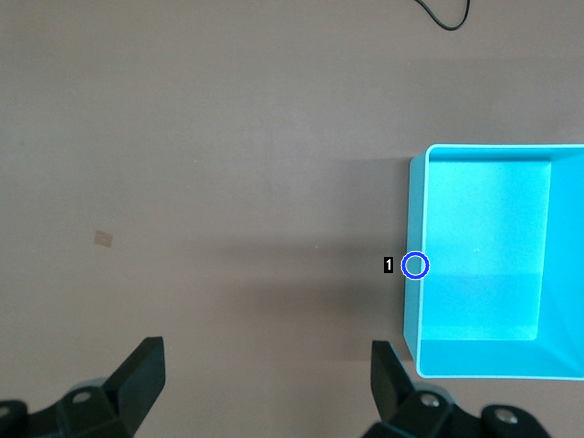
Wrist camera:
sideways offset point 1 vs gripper 188 mm right.
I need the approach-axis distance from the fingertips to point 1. 338 mm.
